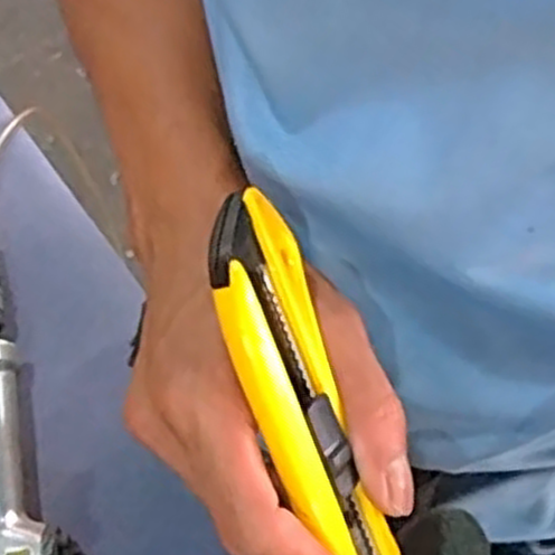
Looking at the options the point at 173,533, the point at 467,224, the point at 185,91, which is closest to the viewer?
the point at 467,224

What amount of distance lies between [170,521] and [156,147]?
26.9 centimetres

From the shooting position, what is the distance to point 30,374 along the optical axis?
0.561 m

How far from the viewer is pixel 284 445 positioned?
268mm

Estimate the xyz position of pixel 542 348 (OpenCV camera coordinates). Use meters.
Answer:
(0.099, 0.027, 0.345)

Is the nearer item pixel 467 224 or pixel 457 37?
pixel 457 37

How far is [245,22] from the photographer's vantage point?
0.276 metres

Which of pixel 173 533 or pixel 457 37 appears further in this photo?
pixel 173 533

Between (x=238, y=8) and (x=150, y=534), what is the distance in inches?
13.42

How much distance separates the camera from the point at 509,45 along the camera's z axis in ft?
0.808

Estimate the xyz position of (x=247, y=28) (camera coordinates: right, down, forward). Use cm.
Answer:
(-0.9, -7.7, 27.6)

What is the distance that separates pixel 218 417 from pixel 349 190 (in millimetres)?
87

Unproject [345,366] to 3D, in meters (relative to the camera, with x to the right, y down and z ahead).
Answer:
(0.021, 0.028, 0.286)

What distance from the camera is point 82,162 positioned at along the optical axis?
1.550m

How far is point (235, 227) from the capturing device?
266 mm

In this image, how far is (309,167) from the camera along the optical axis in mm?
299

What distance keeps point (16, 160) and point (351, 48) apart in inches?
17.56

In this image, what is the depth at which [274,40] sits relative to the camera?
0.902ft

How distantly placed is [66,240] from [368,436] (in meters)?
0.408

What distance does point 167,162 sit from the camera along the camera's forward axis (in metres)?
0.329

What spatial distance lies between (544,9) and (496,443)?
0.195 metres

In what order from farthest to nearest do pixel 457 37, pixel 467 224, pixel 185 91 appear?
pixel 185 91 > pixel 467 224 > pixel 457 37

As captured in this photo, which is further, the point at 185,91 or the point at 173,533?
the point at 173,533
